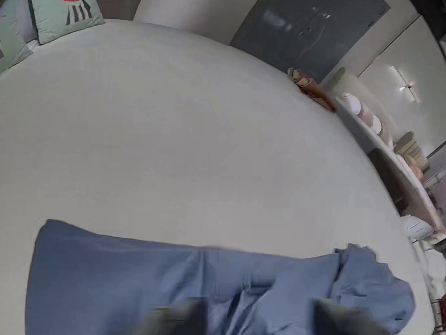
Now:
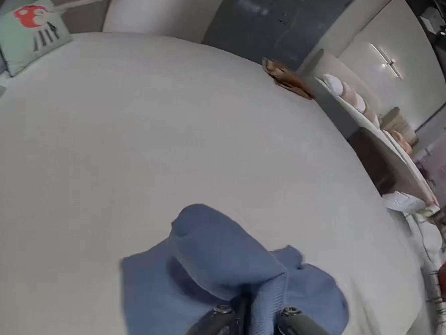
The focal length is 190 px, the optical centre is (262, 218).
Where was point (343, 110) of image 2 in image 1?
[360, 129]
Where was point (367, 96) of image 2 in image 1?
[383, 118]
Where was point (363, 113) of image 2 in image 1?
[379, 134]
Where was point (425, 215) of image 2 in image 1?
[431, 243]
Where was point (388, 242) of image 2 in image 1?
[406, 259]
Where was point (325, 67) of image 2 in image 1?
[345, 85]
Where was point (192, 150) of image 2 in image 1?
[224, 133]
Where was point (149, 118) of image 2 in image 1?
[180, 96]
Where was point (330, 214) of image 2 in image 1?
[357, 221]
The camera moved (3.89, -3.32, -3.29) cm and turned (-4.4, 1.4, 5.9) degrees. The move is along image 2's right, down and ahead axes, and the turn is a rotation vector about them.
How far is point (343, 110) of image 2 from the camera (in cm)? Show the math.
Same point in image 1: (360, 129)
Lens distortion: too large to triangulate
Estimated depth: about 183.8 cm
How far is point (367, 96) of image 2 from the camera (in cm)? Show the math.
Same point in image 1: (383, 118)
Lens distortion: too large to triangulate
Estimated depth: about 267.4 cm
